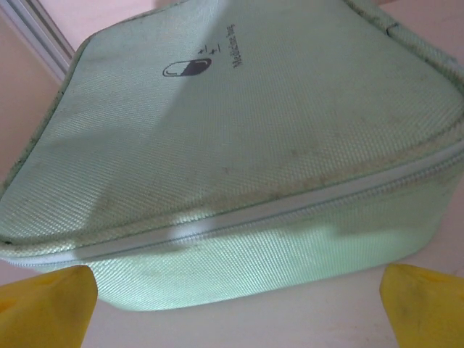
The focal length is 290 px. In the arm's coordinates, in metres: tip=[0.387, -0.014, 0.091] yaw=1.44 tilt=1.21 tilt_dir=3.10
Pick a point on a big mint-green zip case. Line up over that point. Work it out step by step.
Big mint-green zip case: at (232, 145)
Where the gripper would land: (274, 338)
Error right in the image ≈ 0.003 m
Error up in the image ≈ 0.049 m
Image right, in the arm's axes = (cos(yaw), sin(yaw)) = (cos(1.44), sin(1.44)) = (0.130, 0.991)
Image up, in the arm's axes = (-sin(yaw), cos(yaw)) = (-0.991, 0.130)
Move = error right × image right + error up × image up = 0.003 × (0.130, 0.991) + 0.049 × (-0.991, 0.130) = (-0.048, 0.009) m
New position = tip + move = (0.387, -0.014) + (-0.048, 0.009) = (0.339, -0.005) m
Distance to move = √((-0.048)² + 0.009²) = 0.049 m
Lined up already (within 0.02 m)? 0.049 ≥ 0.02, so no
